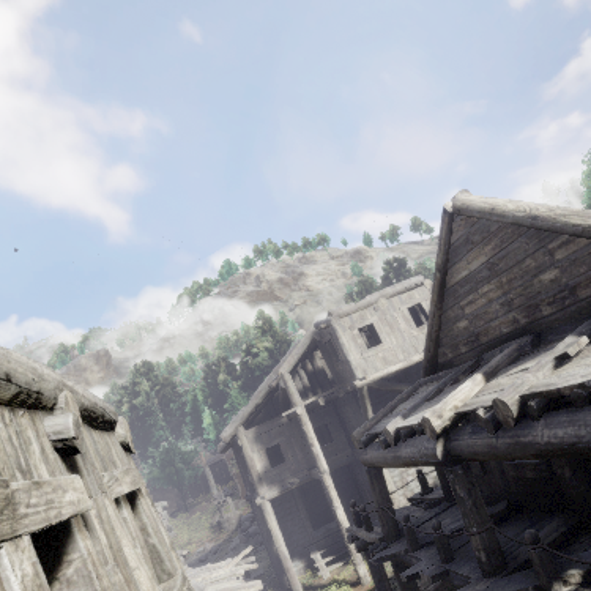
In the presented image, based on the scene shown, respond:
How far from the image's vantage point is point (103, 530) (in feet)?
10.4

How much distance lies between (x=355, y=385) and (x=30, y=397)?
17094 mm

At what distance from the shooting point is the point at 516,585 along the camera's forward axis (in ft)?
22.4

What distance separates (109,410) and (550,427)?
5.01 metres

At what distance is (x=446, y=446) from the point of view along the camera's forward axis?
26.8 feet

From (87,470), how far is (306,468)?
20266mm

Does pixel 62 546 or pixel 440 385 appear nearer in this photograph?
pixel 62 546

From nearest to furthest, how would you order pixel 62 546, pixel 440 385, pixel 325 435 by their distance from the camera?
pixel 62 546, pixel 440 385, pixel 325 435

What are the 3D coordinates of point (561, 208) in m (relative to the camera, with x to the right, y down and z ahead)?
(4.13, -1.31, 7.76)

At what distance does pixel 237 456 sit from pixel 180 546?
18.8 meters

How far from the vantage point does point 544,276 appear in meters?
8.32

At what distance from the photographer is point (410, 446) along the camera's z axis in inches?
368

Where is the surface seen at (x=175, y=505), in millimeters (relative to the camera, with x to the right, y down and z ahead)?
(-13962, 24805, 58036)

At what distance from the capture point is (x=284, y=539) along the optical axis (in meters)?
23.4

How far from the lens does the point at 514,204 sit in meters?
8.59

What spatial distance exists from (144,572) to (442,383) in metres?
8.46

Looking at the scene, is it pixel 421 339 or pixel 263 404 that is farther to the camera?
pixel 263 404

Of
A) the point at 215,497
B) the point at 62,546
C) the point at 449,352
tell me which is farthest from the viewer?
the point at 215,497

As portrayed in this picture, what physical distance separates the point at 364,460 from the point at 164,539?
7.58m

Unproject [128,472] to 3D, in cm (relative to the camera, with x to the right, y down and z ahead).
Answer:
(-148, 159, 443)

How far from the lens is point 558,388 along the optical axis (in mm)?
5720

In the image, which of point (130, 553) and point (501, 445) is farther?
point (501, 445)

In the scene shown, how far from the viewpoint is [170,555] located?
203 inches
